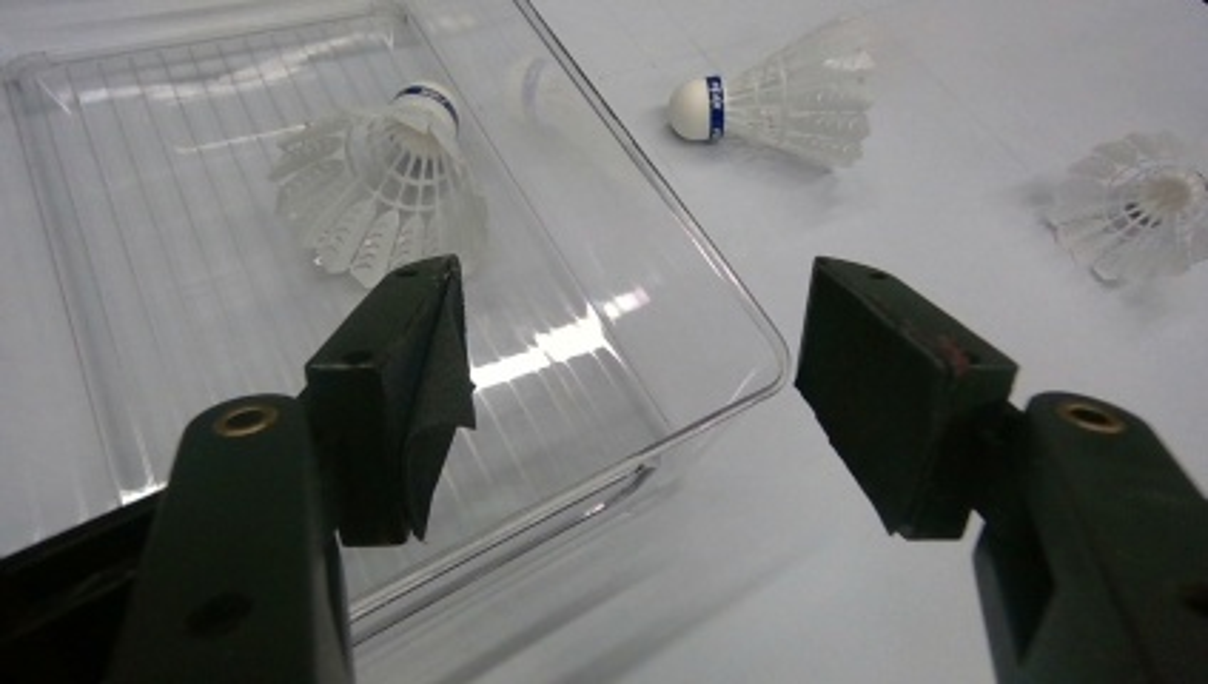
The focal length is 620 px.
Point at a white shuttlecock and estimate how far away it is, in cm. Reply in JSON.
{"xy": [1126, 218], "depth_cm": 30.1}
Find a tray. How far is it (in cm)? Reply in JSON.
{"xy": [183, 303], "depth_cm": 19.9}
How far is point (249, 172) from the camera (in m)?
0.227
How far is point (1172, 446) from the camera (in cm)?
24.5
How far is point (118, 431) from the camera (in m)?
0.178
